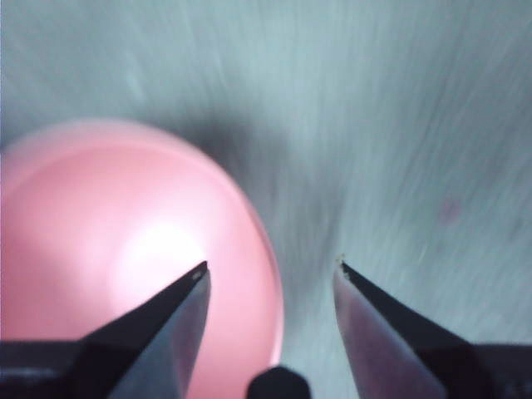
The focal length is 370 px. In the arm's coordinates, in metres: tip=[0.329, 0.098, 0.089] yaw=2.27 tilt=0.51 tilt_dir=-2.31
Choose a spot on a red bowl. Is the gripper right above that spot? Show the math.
Red bowl: pixel (107, 249)
Where the gripper would land: (281, 261)
Error right in the image ≈ -0.100 m
Error up in the image ≈ 0.005 m
Image right, in the arm's axes = (cos(yaw), sin(yaw)) = (cos(2.27), sin(2.27)) = (-0.644, 0.765)
Image up, in the arm's axes = (-sin(yaw), cos(yaw)) = (-0.765, -0.644)
Move = error right × image right + error up × image up = -0.100 × (-0.644, 0.765) + 0.005 × (-0.765, -0.644) = (0.061, -0.080) m
New position = tip + move = (0.329, 0.098) + (0.061, -0.080) = (0.390, 0.018) m
Length of the move = √(0.061² + (-0.080)²) = 0.101 m
Lined up (within 0.02 m)? 0.101 ≥ 0.02, so no
